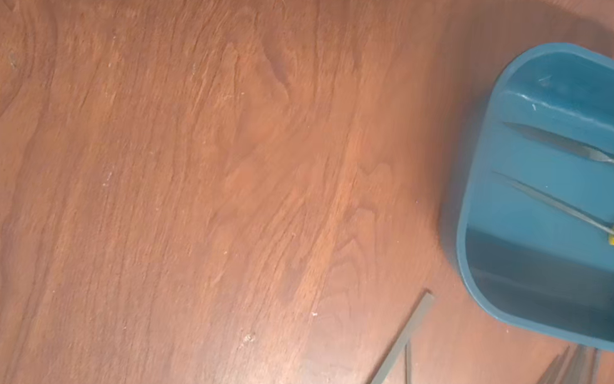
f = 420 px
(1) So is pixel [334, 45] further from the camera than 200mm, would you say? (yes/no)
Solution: yes
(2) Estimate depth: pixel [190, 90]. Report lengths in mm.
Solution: Approximately 294mm.
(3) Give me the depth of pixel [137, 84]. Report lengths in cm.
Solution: Roughly 29.3cm.
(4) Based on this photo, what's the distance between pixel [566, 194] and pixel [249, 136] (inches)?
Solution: It comes to 9.5in.
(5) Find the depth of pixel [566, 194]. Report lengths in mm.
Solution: Approximately 299mm.
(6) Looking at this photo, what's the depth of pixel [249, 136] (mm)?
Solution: Estimated at 296mm.
